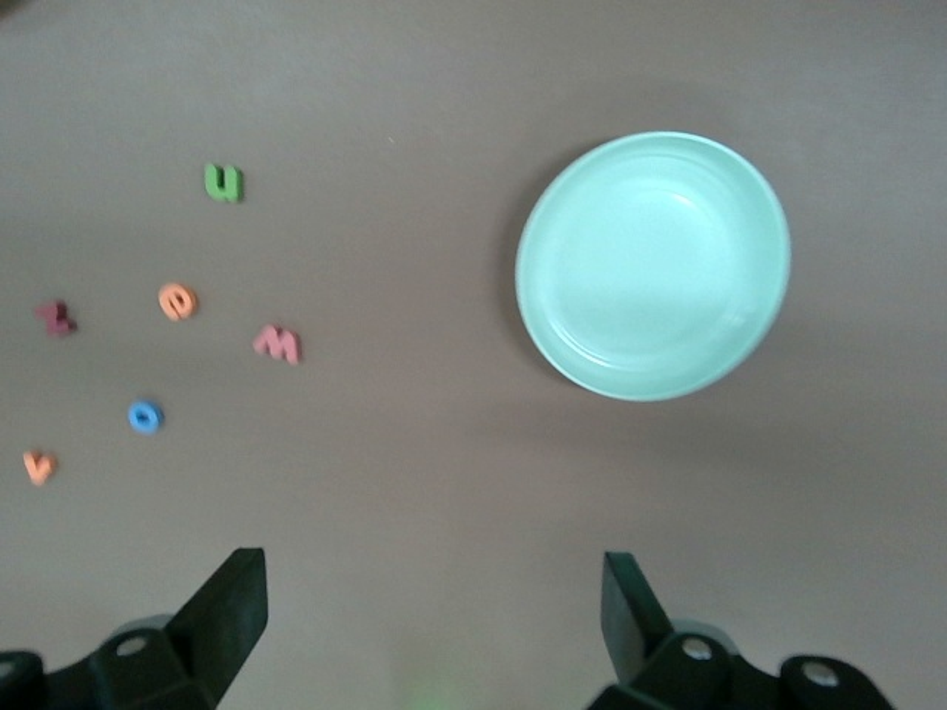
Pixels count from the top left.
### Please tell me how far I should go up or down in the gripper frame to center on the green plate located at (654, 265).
Up by 9.8 cm

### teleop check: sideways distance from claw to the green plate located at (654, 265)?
Right by 15.0 cm

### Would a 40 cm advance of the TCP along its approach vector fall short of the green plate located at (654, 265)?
No

